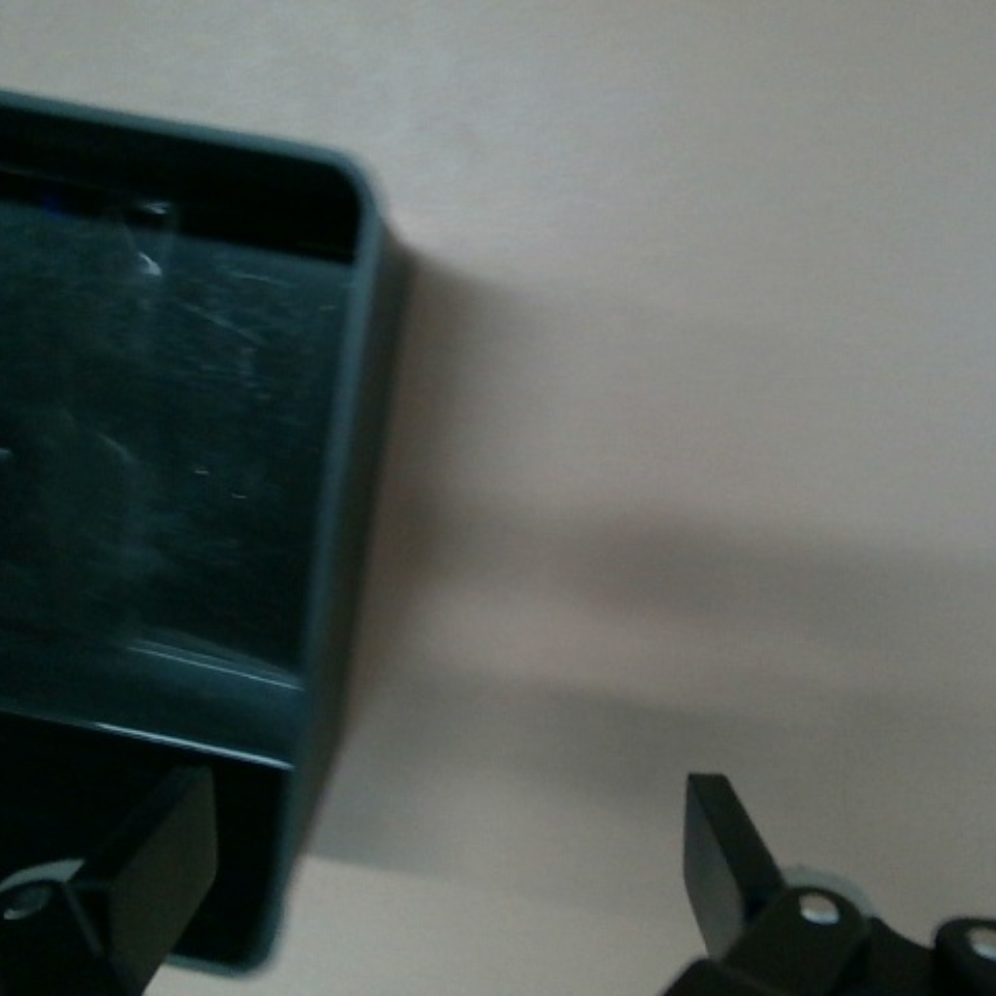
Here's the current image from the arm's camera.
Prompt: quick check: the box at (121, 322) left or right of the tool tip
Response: left

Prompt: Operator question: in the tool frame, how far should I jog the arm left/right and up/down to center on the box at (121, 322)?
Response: 13.3 cm left, 11.0 cm up

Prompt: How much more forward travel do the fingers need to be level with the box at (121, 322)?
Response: around 14.8 cm

